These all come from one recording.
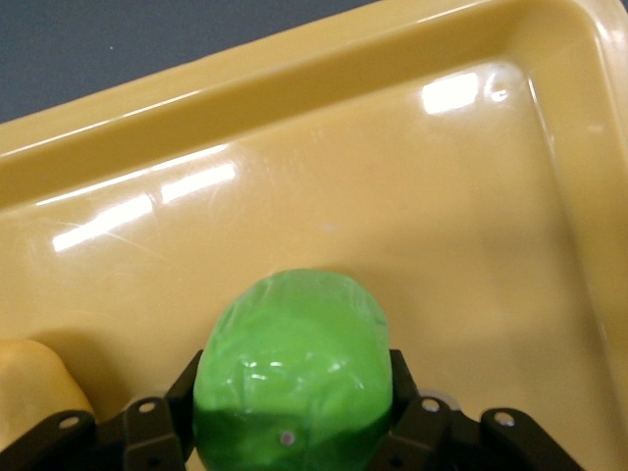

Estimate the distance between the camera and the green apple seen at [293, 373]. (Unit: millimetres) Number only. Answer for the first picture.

116

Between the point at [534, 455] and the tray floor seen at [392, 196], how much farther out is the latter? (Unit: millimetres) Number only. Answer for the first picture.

83

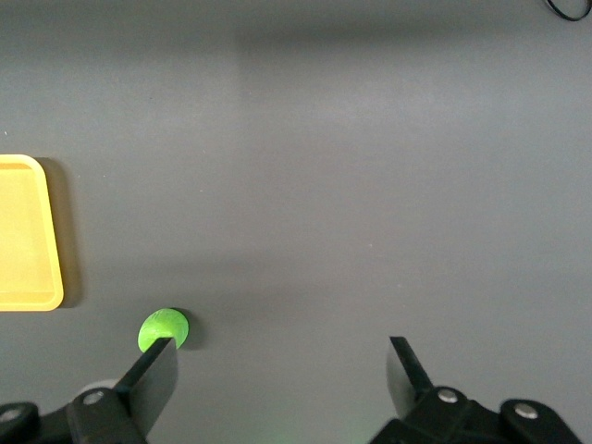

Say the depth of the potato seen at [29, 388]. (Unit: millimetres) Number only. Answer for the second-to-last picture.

141

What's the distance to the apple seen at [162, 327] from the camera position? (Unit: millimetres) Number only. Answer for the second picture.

579

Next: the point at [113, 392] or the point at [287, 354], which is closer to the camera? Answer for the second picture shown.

point at [113, 392]

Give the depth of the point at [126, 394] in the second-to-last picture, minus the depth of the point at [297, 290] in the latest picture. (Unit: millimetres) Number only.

-438

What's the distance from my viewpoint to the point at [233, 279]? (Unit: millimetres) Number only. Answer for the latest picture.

617

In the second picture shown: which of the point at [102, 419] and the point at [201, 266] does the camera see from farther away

point at [201, 266]

